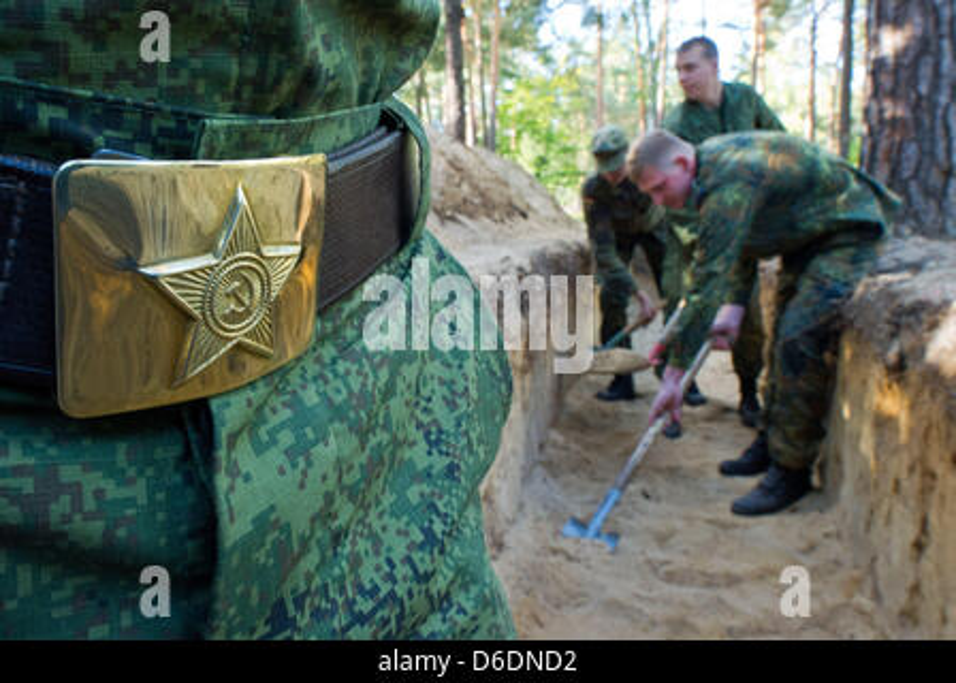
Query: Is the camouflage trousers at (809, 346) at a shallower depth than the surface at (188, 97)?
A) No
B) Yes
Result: A)
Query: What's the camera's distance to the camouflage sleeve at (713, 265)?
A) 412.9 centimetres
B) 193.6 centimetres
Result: A)
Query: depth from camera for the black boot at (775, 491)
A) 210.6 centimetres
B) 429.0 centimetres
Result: B)
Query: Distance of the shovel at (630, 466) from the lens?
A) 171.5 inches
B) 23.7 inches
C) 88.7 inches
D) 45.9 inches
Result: A)
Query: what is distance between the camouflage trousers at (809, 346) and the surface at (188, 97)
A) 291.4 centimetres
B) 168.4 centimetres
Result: A)
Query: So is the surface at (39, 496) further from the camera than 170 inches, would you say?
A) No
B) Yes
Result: A)
